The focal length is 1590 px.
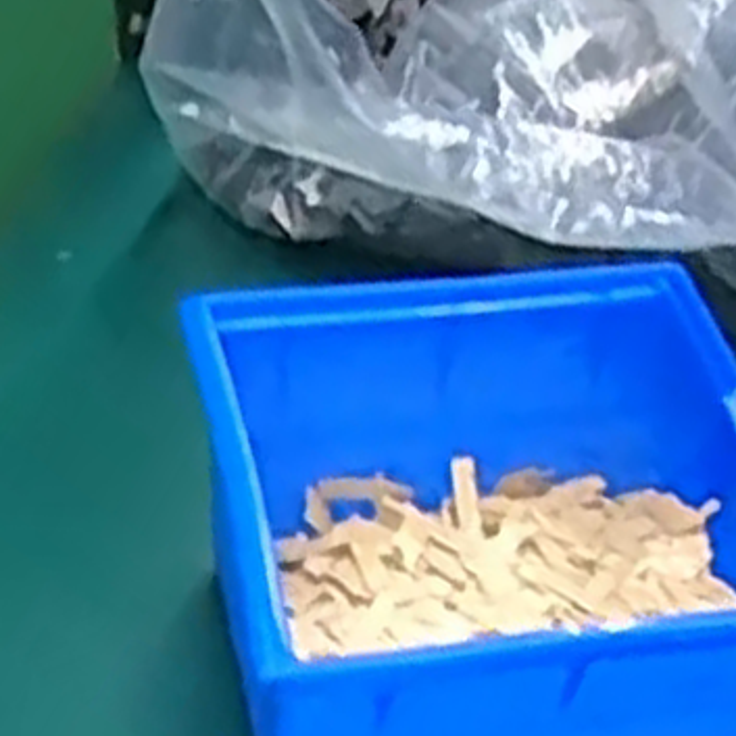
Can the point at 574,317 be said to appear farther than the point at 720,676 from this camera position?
Yes

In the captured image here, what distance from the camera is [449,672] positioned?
276 mm

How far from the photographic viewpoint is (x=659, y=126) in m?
0.434

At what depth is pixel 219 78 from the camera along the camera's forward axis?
408mm

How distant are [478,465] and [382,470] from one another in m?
0.024

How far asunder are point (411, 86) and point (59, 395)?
133 mm

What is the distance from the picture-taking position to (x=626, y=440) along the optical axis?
1.313ft

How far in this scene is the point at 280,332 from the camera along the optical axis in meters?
0.346

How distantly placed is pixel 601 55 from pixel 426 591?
167mm

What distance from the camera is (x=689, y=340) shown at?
37.6 cm

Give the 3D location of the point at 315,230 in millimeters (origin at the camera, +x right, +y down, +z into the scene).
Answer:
(-15, -40, 466)

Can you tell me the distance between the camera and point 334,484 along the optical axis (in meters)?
0.373

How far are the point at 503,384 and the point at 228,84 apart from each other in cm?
10.6

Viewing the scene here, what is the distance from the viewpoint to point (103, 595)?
0.368m

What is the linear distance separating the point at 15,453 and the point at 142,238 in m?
0.097

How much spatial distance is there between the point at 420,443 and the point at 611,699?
10.0 centimetres

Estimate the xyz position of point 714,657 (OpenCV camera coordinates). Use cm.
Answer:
(6.4, 5.4, 29.0)

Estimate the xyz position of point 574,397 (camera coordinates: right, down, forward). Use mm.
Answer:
(50, 7, 384)

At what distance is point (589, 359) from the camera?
37.7cm

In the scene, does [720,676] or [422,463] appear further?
[422,463]
